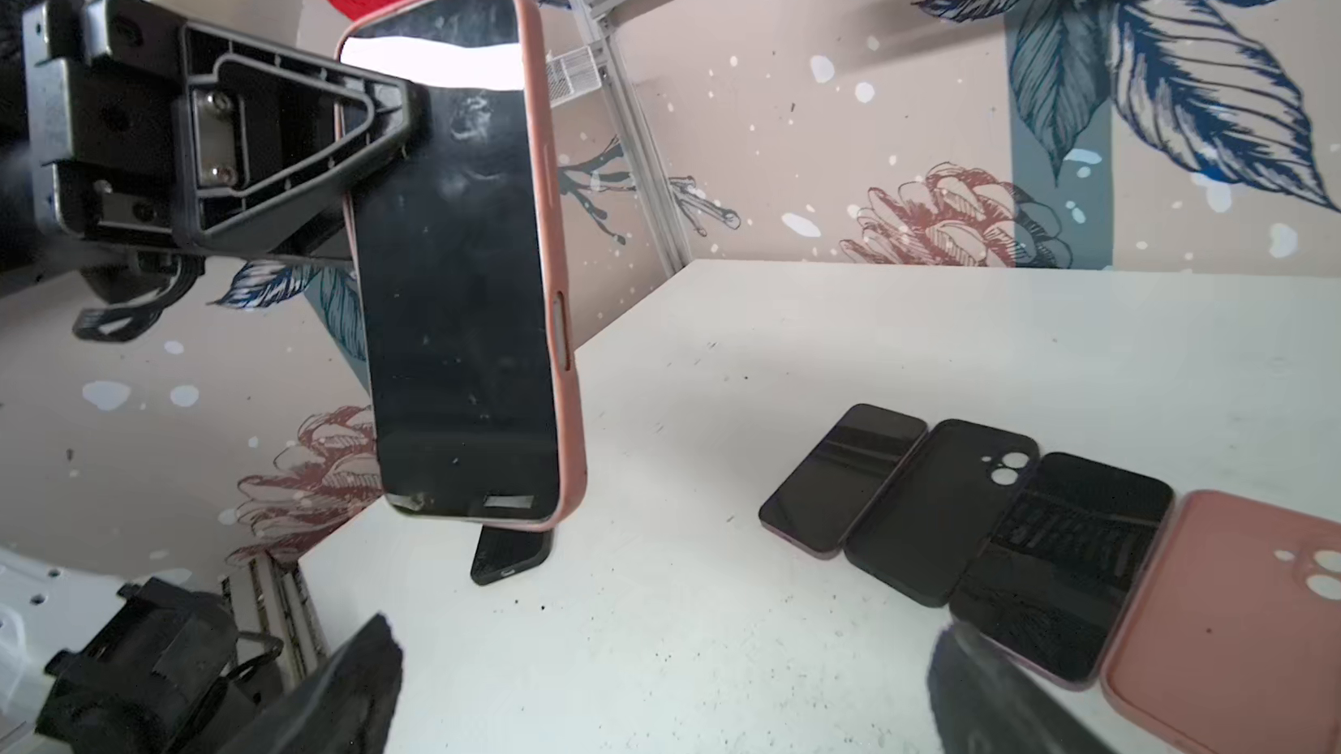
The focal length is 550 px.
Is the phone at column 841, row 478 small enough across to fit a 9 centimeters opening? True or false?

true

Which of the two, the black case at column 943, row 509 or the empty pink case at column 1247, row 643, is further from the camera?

the black case

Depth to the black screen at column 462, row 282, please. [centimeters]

about 16.4 centimeters

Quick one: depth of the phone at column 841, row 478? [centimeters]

about 43.1 centimeters

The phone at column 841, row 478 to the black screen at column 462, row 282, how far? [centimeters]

about 35.4 centimeters

